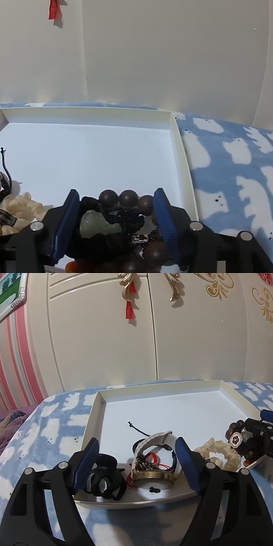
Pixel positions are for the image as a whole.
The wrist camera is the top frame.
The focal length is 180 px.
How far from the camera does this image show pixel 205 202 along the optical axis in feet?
0.59

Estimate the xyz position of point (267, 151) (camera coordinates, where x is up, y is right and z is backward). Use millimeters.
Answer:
(-22, 244, -261)

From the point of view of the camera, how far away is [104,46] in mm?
310

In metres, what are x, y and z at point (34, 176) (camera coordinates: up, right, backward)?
(-0.050, -0.126, -0.189)

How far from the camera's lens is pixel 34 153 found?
226mm

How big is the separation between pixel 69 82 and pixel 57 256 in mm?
362

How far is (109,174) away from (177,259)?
0.15m

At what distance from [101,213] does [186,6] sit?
351 millimetres

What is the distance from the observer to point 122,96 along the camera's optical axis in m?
0.36

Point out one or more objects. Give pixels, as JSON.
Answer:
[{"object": "bead bracelet", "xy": [127, 197]}]

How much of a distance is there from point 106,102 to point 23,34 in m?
0.26

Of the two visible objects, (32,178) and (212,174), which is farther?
(212,174)

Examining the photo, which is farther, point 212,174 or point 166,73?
point 166,73

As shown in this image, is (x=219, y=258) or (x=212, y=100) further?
(x=212, y=100)

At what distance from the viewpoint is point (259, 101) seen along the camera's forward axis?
0.34 m

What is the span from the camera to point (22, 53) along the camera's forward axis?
0.32 meters

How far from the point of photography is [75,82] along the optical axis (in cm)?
35.4

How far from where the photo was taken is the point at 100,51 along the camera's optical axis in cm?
31.5
